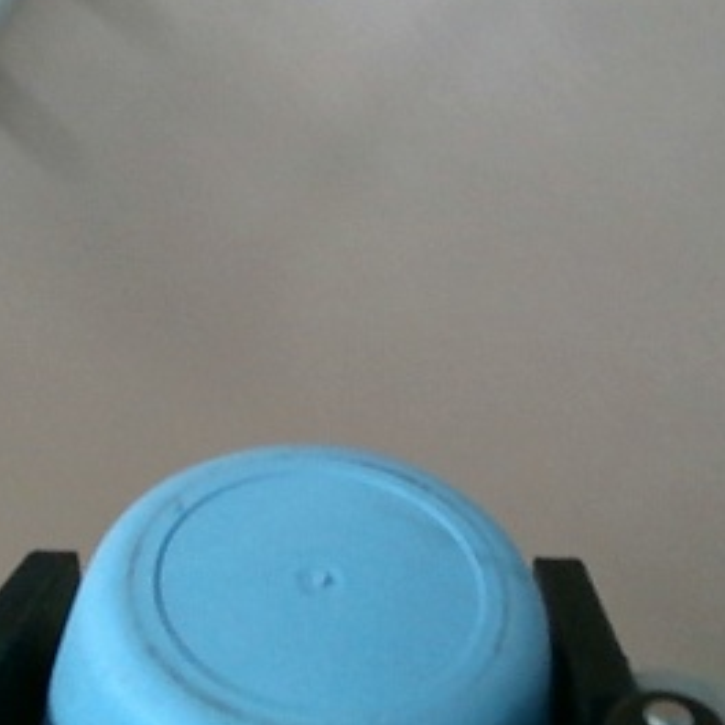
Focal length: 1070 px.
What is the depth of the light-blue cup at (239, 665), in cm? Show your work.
Actual size ≈ 6.2 cm
Edge pixels: (56, 665), (547, 665)
Size in pixels = 547 - 56 = 491 px
Depth = focal length · actual size / size in pixels = 1070 · 6.2 / 491 = 13.5 cm
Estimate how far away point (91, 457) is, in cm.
48.9
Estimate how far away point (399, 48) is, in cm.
44.4
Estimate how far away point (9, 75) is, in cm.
49.7
